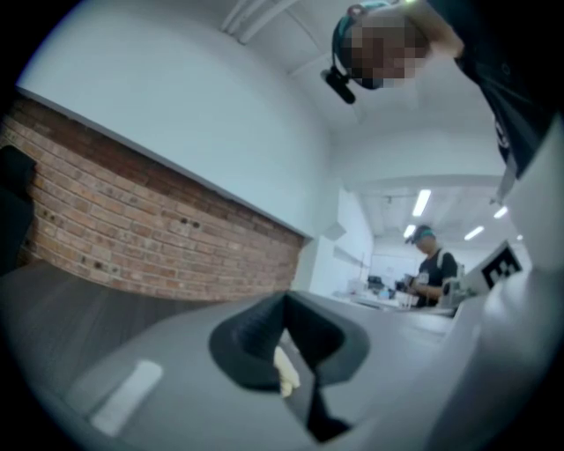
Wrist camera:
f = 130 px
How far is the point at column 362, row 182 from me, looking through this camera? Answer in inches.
51.2 in
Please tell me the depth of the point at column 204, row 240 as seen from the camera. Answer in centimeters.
69.3 cm
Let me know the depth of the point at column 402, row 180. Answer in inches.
40.9 in
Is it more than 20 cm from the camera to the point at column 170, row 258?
yes
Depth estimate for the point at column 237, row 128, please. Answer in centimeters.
67.1 cm
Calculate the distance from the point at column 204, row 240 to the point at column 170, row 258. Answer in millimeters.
209 mm
